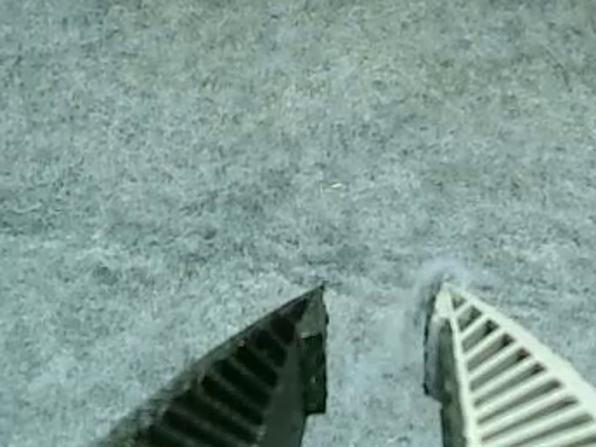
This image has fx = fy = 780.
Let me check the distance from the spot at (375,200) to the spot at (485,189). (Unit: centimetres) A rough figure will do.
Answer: 3 centimeters
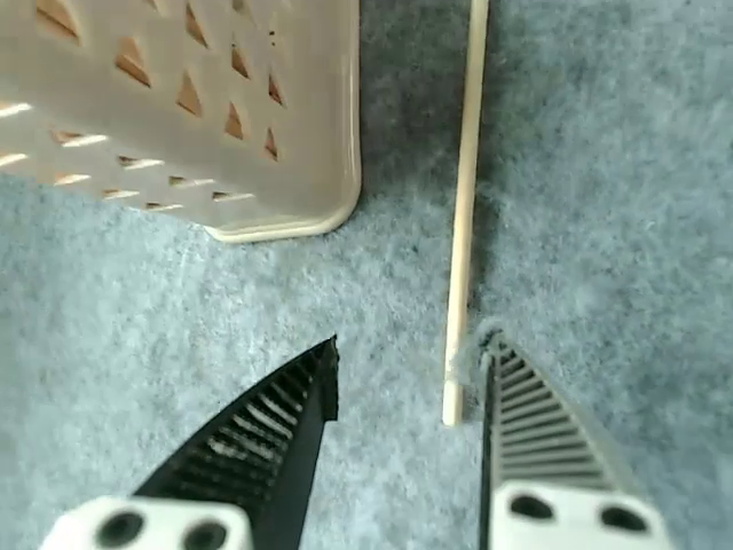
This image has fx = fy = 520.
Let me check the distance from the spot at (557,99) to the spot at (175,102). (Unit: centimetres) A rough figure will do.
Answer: 11 centimeters
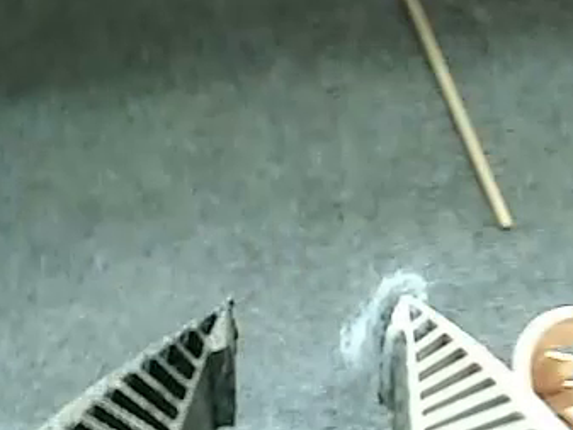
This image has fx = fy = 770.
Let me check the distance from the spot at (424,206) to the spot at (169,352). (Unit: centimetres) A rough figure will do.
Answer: 26 centimeters
